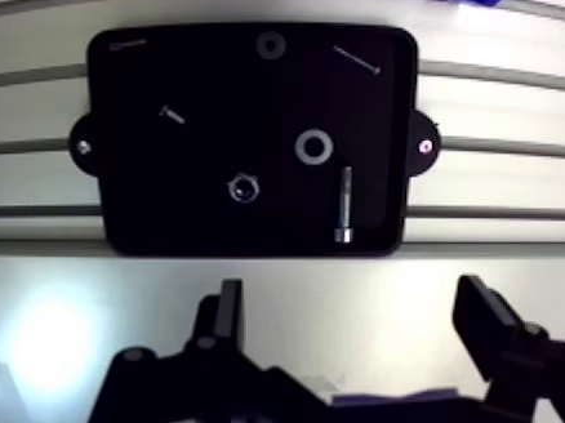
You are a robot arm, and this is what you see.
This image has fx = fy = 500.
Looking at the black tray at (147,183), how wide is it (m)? 0.152 m or so.
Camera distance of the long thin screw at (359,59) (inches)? I'd say 11.1 in.
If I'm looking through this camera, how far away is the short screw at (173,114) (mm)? About 297 mm from the camera.
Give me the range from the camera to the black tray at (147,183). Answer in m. I'd estimate 0.314 m.
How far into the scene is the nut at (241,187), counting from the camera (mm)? 317 mm or so.
